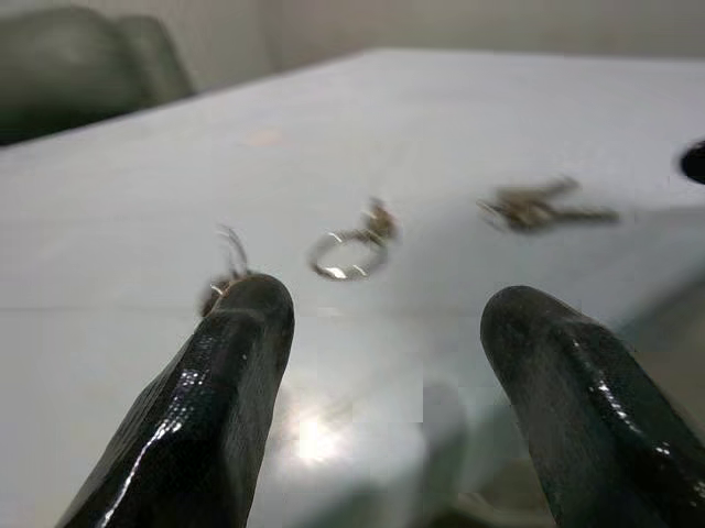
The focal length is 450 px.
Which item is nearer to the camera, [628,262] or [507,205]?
[628,262]

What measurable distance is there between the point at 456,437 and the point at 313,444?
52 millimetres

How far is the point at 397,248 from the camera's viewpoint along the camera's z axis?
25.4 cm

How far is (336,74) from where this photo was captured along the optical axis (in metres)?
0.778

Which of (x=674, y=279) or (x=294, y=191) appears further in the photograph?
(x=294, y=191)

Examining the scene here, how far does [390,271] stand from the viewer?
0.778ft

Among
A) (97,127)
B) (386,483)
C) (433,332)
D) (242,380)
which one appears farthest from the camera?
(97,127)

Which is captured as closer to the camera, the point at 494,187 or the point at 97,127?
the point at 494,187

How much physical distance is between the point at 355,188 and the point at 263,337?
261 millimetres

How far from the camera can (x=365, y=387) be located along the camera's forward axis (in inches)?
6.83

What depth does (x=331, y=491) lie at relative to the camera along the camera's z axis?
15.1cm

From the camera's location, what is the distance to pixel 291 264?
259 mm

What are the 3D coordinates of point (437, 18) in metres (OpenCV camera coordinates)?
(0.163, -0.500, 0.901)

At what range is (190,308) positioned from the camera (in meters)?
0.240

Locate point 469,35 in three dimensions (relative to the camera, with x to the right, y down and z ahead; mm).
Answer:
(222, -451, 876)

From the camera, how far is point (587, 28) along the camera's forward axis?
2.727ft

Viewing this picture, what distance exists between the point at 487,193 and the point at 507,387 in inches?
8.38

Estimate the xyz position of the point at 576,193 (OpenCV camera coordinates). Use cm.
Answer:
(13.3, -4.3, 26.9)

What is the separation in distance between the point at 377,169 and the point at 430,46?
713mm

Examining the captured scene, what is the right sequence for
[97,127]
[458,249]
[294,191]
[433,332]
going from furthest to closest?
[97,127], [294,191], [458,249], [433,332]

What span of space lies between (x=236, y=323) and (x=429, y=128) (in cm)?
37.8

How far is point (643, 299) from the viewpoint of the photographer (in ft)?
0.688

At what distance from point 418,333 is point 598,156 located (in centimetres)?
20.6
